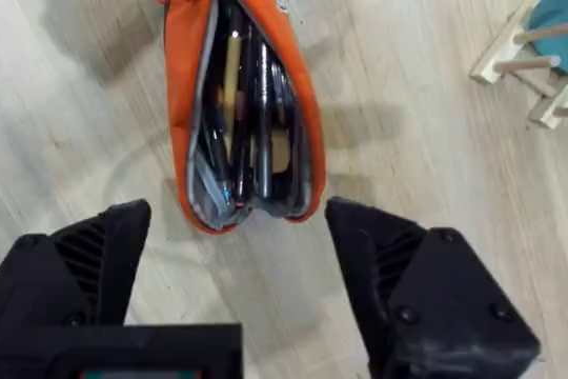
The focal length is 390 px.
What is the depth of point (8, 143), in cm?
34.2
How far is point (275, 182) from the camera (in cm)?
31.5
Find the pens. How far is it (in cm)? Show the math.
Pixel: (250, 95)
Endpoints: (240, 205), (247, 22)
Size in the image = sqrt((247 - 240)**2 + (205 - 22)**2) = 183 px
Real size ~ 13.7 cm
Depth = focal length * real size / size in the image = 390 * 13.7 / 183 = 29.2 cm
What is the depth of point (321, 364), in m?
0.39
